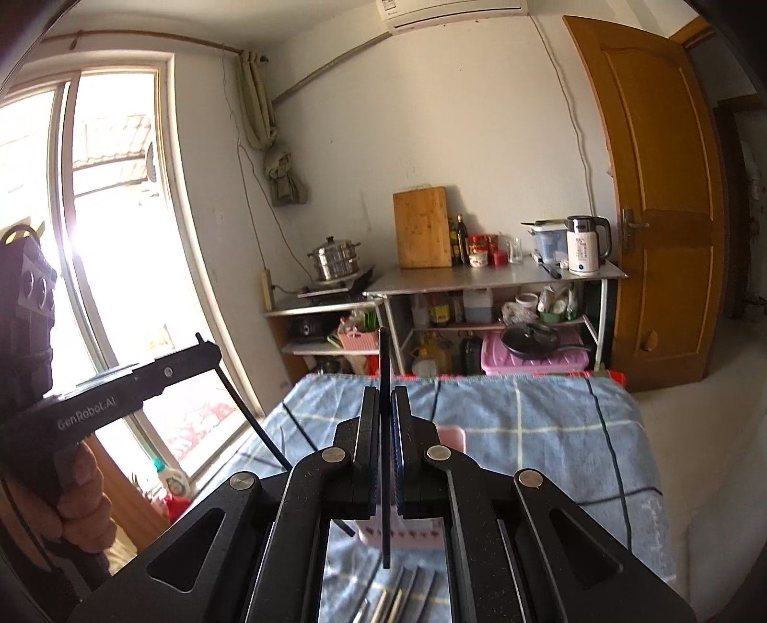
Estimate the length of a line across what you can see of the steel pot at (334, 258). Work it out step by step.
Actual size: about 23.7 cm
Opposite edges: (314, 265), (354, 249)
Size in pixels = sqrt((354 - 314)^2 + (265 - 249)^2) = 43 px
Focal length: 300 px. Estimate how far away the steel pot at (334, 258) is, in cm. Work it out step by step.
Depth = focal length * actual size / size in pixels = 300 * 23.7 / 43 = 165.3 cm
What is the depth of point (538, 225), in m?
1.184
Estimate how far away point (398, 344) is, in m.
1.479
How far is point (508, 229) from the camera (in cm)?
143.5
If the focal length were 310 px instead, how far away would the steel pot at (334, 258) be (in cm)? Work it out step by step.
Depth = focal length * actual size / size in pixels = 310 * 23.7 / 43 = 170.9 cm
